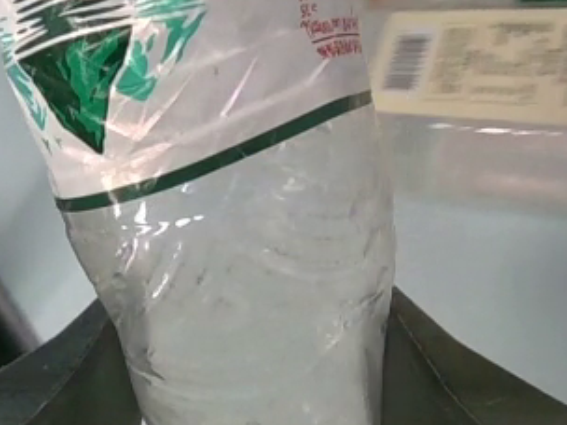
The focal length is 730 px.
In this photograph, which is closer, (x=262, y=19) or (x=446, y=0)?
(x=262, y=19)

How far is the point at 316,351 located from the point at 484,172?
0.28m

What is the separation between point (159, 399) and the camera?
0.376 feet

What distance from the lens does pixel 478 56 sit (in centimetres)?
30.2

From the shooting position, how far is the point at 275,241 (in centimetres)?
10.4

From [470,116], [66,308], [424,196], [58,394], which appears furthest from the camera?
[66,308]

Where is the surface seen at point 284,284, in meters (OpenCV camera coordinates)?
(0.000, 0.010, 0.107)

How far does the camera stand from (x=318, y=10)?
102 mm

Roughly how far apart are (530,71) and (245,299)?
0.22m

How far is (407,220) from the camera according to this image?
0.38m

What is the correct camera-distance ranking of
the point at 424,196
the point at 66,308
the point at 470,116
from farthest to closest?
the point at 66,308 → the point at 424,196 → the point at 470,116

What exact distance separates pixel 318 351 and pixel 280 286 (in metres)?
0.01

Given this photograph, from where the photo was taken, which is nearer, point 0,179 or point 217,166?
point 217,166

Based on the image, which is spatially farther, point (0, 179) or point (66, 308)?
point (0, 179)

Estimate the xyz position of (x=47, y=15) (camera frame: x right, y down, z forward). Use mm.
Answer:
(-31, -26, 94)

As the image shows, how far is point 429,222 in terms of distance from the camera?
37.7cm

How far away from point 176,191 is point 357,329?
37 mm

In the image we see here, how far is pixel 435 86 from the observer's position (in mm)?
308

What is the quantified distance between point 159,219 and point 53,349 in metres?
0.02

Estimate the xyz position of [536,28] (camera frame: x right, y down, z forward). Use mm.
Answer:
(101, -73, 293)

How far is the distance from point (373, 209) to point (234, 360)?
32 millimetres

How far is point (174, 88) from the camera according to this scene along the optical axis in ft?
0.31

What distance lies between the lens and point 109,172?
0.329ft
